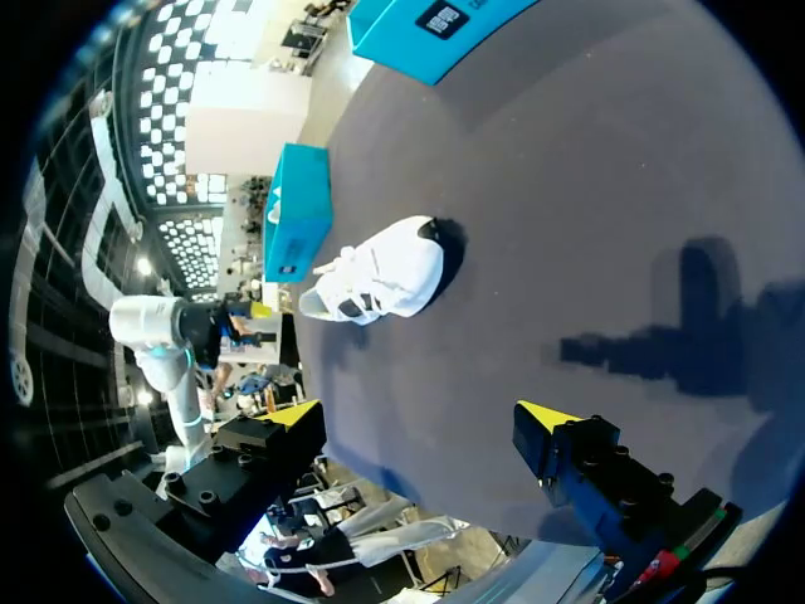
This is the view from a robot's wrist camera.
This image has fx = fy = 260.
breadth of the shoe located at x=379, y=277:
9.4 centimetres
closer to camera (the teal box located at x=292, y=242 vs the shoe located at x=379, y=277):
the shoe
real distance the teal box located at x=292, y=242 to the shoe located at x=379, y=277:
45.4 centimetres
